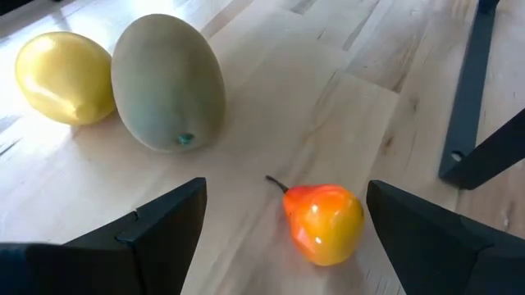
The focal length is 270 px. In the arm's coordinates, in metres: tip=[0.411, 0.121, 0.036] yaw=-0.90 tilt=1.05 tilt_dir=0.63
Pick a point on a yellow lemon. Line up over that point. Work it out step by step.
Yellow lemon: at (62, 70)
Where the gripper would land: (287, 199)
Gap right in the picture: about -0.104 m
Gap up in the picture: about 0.049 m
Picture right, in the arm's axes = (cos(yaw), sin(yaw)) = (cos(-0.90), sin(-0.90)) = (0.622, -0.783)
Picture up, in the arm's axes = (-sin(yaw), cos(yaw)) = (0.783, 0.622)
Move = gap right * picture right + gap up * picture up = -0.104 * (0.622, -0.783) + 0.049 * (0.783, 0.622) = (-0.026, 0.112) m
New position = tip + move = (0.411, 0.121) + (-0.026, 0.112) = (0.385, 0.233) m
Length of the move = sqrt((-0.026)^2 + 0.112^2) = 0.115 m
Lined up to begin with (within 0.02 m)? 0.115 >= 0.02, so no
